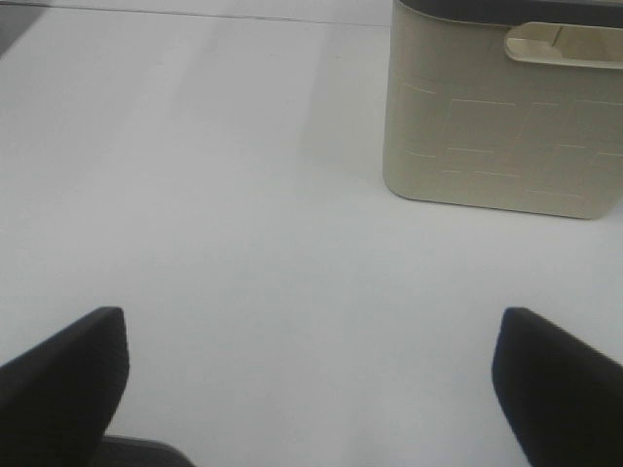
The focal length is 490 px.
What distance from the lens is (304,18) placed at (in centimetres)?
69.1

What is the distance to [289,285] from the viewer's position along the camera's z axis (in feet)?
1.33

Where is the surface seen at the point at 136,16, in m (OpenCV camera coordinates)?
(-0.248, -0.284, 0.696)

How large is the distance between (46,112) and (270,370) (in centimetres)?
40.4

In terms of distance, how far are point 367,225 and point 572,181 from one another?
6.86 inches

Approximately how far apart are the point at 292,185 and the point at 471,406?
250 millimetres

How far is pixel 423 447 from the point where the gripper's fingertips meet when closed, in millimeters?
247

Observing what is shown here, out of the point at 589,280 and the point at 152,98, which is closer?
the point at 589,280

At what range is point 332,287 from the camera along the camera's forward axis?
0.40 m

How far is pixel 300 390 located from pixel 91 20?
603mm

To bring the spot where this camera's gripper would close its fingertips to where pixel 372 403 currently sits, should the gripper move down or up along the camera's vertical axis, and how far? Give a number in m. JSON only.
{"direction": "down", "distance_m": 0.099}

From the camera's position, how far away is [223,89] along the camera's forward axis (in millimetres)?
584

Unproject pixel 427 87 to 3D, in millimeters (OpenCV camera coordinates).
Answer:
(86, -96, 361)

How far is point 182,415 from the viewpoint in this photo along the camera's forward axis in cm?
33.7

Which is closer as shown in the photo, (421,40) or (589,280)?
(421,40)

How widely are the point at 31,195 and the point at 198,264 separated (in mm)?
189

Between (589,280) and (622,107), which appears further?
(589,280)

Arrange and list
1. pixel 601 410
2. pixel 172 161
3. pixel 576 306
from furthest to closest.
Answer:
pixel 172 161 > pixel 576 306 > pixel 601 410

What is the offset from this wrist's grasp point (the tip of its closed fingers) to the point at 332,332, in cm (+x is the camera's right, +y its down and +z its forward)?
(1.6, 5.8, 25.6)

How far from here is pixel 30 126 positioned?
53.7 centimetres

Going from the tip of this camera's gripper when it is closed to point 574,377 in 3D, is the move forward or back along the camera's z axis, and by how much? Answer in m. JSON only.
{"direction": "back", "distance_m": 0.031}

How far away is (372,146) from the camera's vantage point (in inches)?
20.32

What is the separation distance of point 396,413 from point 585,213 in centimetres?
25.1

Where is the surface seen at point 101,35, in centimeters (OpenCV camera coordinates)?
(-28.3, -24.4, 66.3)

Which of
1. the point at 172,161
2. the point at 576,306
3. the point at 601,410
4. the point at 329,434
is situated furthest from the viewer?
the point at 172,161

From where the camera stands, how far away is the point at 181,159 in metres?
0.50

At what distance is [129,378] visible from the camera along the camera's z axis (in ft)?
1.16
